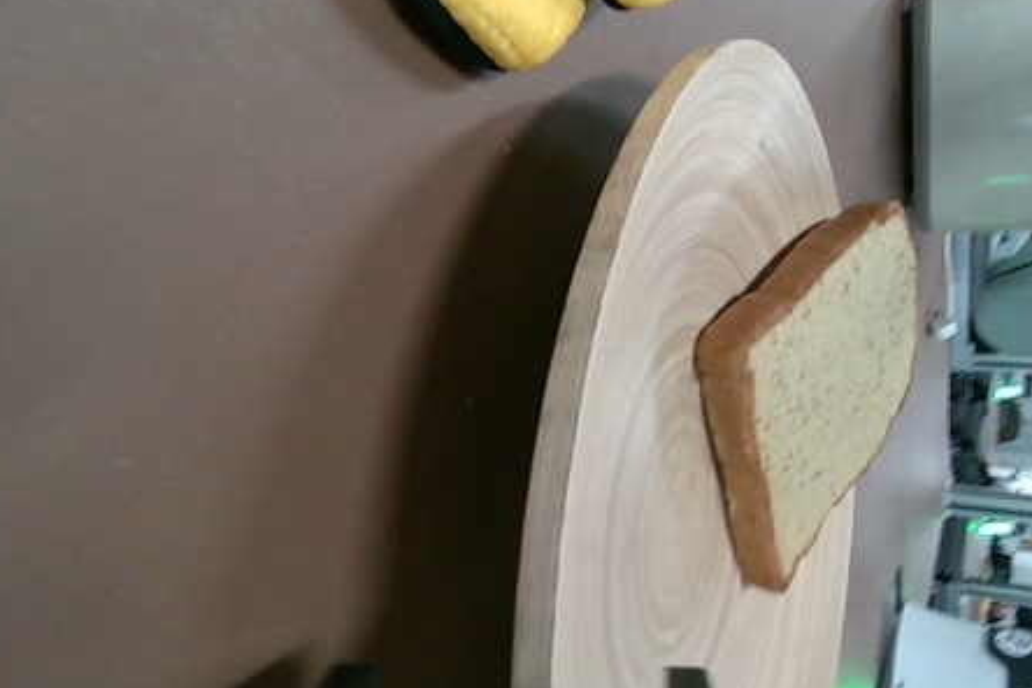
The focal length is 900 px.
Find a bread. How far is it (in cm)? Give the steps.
Position in the image: (805, 361)
Edges: (805, 233), (805, 554)
Size in pixels = 554 − 233 = 321 px
Real size ≈ 11.2 cm
Depth = focal length × real size / size in pixels = 900 × 11.2 / 321 = 31.4 cm
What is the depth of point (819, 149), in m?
0.316
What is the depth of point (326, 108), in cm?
16.2
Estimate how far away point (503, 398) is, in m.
0.220
